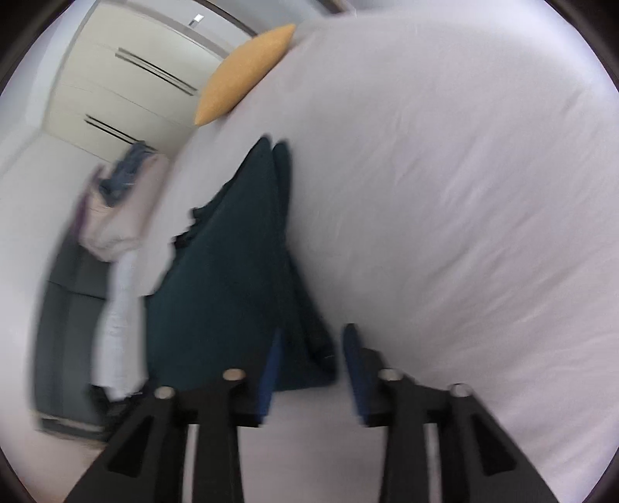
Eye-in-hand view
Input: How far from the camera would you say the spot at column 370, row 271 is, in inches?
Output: approx. 6in
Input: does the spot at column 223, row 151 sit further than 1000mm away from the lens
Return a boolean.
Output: false
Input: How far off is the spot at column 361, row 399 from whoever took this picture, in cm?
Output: approx. 7cm
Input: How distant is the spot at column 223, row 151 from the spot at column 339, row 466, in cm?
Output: approx. 57cm
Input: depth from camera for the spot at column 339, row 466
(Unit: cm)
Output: approx. 11cm
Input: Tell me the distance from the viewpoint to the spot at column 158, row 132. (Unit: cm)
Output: approx. 176cm
